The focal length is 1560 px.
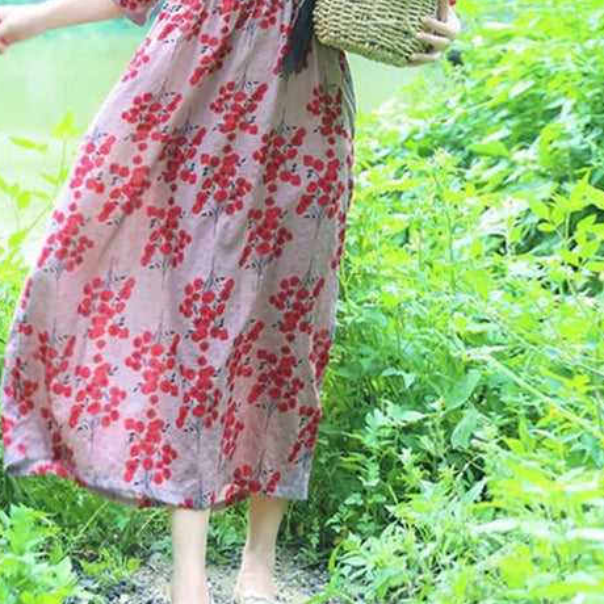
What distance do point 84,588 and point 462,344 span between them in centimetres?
57

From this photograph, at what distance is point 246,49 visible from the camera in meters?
1.77

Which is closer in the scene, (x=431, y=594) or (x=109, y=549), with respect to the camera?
(x=431, y=594)

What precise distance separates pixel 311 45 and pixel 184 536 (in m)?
0.58

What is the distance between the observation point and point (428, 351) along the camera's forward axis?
2086mm

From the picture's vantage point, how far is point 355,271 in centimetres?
219

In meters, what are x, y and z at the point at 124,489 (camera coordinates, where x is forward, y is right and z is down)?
(1.77, -0.20, 0.21)

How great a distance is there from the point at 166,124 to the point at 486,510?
0.57m

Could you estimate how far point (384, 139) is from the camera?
2.90 metres

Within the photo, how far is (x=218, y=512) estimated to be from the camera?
217 centimetres

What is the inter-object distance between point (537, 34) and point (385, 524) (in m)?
1.21

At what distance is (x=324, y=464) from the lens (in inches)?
83.9

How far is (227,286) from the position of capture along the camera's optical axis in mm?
1788

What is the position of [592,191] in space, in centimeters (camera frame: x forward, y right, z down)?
(194, 36, -14)

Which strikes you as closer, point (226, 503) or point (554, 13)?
point (226, 503)

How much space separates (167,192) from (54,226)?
0.14 meters

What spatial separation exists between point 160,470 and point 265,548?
21 centimetres

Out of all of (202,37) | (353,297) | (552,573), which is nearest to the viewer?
(552,573)

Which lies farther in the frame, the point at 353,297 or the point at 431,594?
the point at 353,297

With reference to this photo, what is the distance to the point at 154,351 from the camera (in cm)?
179

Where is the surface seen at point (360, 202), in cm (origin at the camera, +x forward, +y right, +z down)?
(224, 8, -14)

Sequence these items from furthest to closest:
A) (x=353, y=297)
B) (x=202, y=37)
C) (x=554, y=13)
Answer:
(x=554, y=13)
(x=353, y=297)
(x=202, y=37)

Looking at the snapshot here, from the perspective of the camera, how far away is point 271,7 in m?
1.77
